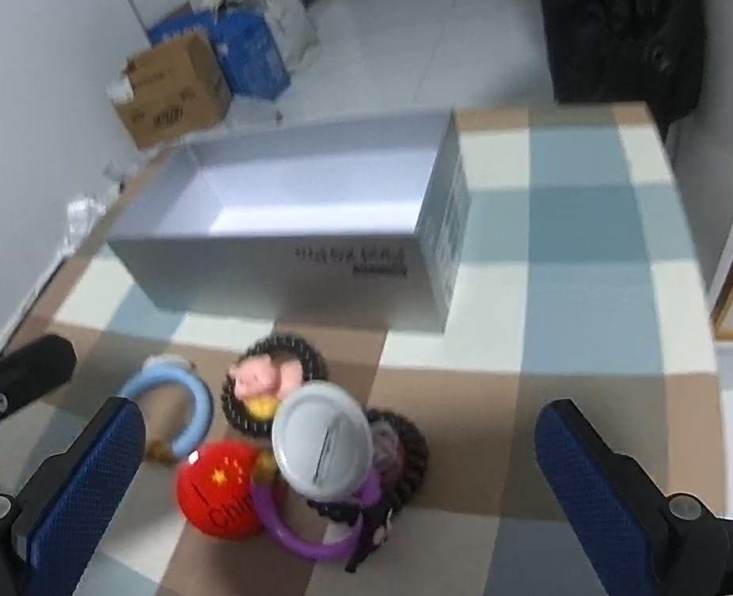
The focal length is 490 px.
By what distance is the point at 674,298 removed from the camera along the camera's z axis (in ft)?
0.634

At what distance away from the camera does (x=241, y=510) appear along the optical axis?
0.170m

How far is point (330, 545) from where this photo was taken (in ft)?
0.530

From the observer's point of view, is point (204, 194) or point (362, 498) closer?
point (362, 498)

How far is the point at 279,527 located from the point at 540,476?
3.91 inches

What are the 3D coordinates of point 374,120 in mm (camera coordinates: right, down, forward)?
(5, -95, 250)

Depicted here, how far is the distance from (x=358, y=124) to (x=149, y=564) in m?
0.244

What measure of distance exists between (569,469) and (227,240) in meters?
0.169

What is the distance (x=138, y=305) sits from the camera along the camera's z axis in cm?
29.4

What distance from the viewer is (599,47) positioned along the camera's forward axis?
391mm

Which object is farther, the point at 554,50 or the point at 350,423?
the point at 554,50

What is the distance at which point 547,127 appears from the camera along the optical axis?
30.2 centimetres

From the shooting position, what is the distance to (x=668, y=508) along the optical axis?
0.067 m

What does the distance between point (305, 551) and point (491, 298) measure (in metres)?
0.139

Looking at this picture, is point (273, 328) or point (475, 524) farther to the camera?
point (273, 328)

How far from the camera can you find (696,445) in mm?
150

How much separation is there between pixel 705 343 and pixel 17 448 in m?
0.373

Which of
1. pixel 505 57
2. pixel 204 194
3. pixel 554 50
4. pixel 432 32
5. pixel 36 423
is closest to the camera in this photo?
pixel 36 423

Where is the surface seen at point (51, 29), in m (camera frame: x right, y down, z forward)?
(-0.784, -0.657, 0.889)

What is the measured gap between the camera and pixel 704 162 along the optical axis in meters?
0.412

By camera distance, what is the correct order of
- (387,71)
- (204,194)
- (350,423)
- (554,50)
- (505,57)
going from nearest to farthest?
(350,423) < (204,194) < (554,50) < (505,57) < (387,71)

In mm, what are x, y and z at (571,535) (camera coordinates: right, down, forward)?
(73, 85, 147)

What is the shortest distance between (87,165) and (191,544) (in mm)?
1200
